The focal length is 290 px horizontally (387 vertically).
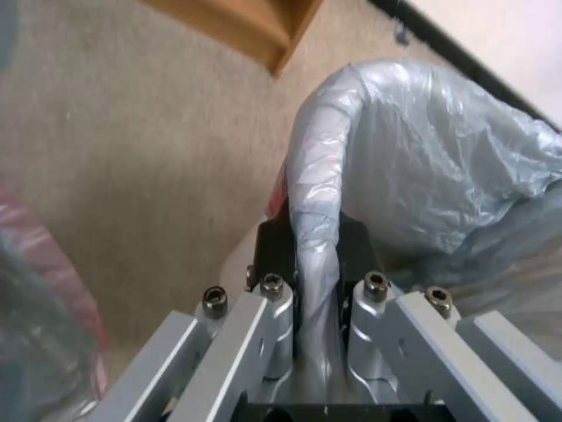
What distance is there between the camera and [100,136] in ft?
1.174

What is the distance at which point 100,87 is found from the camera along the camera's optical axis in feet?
1.220

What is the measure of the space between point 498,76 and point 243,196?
1048 millimetres

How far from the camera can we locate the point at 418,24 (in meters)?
0.847

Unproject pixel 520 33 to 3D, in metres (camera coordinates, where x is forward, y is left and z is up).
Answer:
(0.866, -0.733, 0.409)

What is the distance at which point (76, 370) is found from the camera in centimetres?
26.7

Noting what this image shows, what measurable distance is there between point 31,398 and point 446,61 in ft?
3.748

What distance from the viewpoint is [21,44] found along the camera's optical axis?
33.9cm

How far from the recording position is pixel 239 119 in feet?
1.534

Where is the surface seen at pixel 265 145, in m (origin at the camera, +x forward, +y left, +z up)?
(0.481, 0.026, 0.083)

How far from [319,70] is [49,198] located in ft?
1.625

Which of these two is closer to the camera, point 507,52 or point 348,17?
point 348,17

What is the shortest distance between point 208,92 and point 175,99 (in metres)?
0.054

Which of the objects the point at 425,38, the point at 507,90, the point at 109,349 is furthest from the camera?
the point at 507,90

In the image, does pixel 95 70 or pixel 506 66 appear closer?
pixel 95 70

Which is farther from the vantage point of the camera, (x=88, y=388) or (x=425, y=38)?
(x=425, y=38)

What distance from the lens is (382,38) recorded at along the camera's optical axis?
78.0cm

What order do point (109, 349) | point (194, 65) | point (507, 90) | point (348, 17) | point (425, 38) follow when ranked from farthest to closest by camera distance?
point (507, 90), point (425, 38), point (348, 17), point (194, 65), point (109, 349)

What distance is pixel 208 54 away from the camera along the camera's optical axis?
468mm

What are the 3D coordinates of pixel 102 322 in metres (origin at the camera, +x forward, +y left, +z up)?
(0.312, 0.196, -0.091)

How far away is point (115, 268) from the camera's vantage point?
0.331 metres

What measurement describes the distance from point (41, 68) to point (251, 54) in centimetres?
29.6

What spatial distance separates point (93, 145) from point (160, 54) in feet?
0.477
